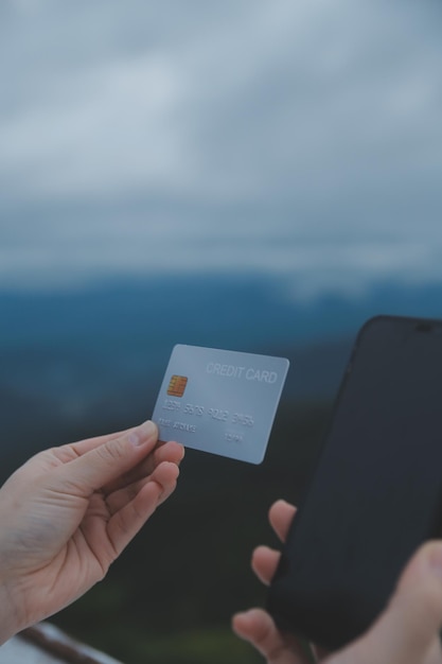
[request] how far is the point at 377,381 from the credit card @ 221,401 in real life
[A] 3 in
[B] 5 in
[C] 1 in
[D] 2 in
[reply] [B]
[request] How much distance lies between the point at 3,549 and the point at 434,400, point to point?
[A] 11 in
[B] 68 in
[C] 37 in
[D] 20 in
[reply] [A]
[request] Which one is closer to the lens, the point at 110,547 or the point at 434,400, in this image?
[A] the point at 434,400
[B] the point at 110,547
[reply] [A]
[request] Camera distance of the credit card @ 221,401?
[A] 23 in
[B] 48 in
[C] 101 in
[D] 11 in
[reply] [A]
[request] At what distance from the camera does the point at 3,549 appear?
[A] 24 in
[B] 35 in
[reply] [A]
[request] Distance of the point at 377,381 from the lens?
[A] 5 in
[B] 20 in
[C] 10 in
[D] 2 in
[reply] [B]
